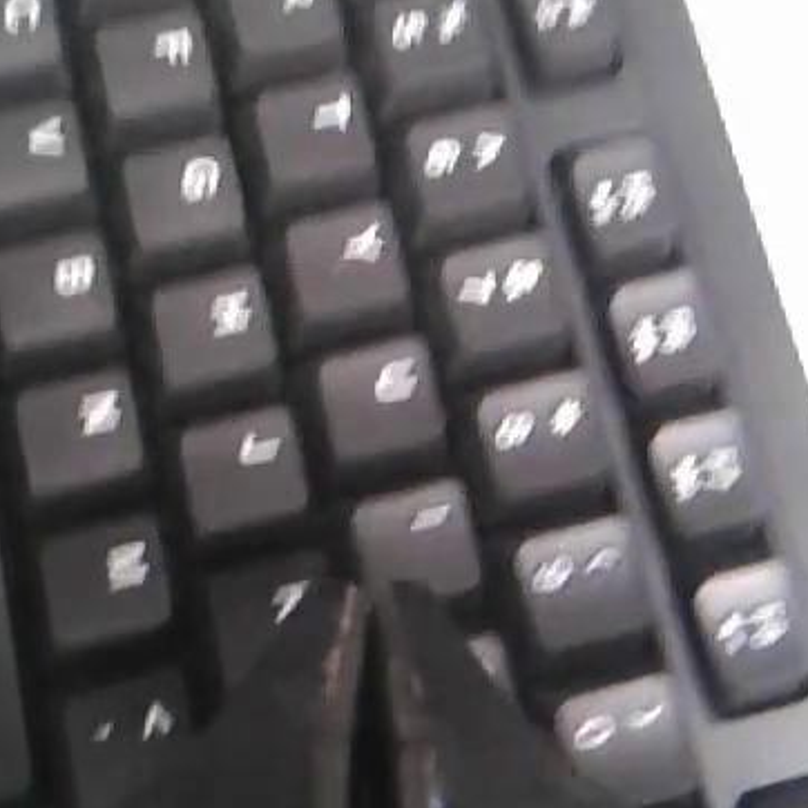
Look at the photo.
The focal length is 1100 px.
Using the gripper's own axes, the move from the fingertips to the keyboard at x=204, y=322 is 0.02 m left, 0.03 m up and 0.04 m forward.
